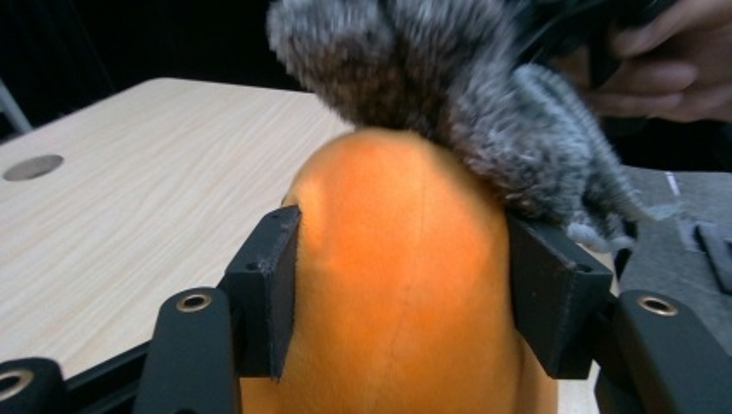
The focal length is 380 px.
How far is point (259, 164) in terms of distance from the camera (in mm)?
362

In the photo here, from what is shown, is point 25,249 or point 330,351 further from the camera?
point 25,249

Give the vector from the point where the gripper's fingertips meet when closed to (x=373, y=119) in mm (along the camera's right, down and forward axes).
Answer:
(-7, -35, 6)

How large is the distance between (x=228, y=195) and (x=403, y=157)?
0.886ft

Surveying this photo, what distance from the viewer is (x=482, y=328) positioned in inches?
3.03

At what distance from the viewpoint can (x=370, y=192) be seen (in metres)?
0.082

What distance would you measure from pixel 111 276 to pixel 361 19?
255mm

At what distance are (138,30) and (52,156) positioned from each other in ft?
3.120

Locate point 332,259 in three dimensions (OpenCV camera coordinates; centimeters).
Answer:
(-0.7, 1.1, 7.9)

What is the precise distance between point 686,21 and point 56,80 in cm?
216.6

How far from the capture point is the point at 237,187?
333 mm

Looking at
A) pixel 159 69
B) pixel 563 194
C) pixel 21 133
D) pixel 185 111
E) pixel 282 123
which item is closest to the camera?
pixel 563 194

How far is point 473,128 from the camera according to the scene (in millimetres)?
100

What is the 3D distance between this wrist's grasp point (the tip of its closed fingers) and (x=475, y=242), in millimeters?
36

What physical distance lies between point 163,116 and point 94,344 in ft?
1.060

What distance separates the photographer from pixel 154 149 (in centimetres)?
39.3

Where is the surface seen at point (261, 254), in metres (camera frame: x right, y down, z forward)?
(-0.020, 0.009, 0.072)

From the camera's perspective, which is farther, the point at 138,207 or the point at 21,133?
the point at 21,133

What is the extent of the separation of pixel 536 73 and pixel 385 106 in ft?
0.140

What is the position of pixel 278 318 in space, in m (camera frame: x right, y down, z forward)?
(-0.017, 0.022, 0.073)

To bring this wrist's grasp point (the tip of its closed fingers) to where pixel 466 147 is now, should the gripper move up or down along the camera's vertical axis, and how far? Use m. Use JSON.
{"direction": "up", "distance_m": 0.023}

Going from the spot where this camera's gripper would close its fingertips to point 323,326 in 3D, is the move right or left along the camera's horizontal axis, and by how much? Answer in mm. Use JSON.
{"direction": "left", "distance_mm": 18}

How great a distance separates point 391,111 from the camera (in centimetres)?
11.5

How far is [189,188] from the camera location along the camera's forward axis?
33.4 centimetres

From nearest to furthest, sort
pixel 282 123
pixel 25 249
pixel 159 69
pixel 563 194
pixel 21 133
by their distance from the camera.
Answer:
pixel 563 194 < pixel 25 249 < pixel 282 123 < pixel 159 69 < pixel 21 133

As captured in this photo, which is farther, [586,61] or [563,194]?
[586,61]

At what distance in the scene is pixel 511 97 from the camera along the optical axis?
9.6 cm
